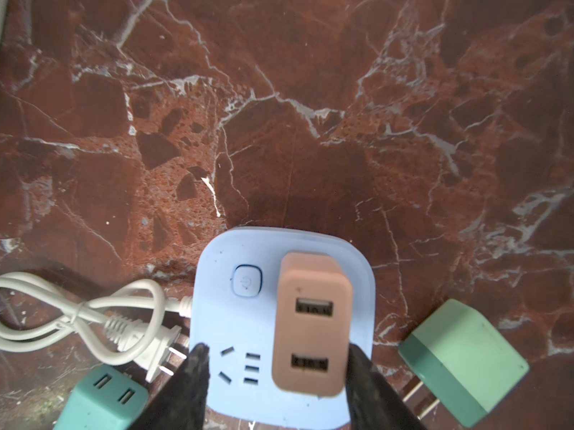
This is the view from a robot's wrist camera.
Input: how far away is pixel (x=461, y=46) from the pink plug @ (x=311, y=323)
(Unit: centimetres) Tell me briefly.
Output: The straight-line distance between the pink plug @ (x=311, y=323) and pixel (x=461, y=46) is 18.0 centimetres.
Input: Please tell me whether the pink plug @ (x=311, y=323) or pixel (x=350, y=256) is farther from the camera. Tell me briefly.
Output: Of the pink plug @ (x=311, y=323) and pixel (x=350, y=256), the camera is farther from pixel (x=350, y=256).
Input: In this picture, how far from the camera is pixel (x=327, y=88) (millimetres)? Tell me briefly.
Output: Pixel (x=327, y=88) lies at roughly 159 millimetres from the camera.
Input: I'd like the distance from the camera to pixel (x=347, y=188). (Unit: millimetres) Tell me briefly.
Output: The z-distance from the camera to pixel (x=347, y=188) is 159 millimetres.
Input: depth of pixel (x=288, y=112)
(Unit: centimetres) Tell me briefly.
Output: The distance between the lens and pixel (x=288, y=112) is 15.9 centimetres.
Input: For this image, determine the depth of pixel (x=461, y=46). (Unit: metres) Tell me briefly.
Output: The estimated depth of pixel (x=461, y=46) from the camera is 0.157 metres.
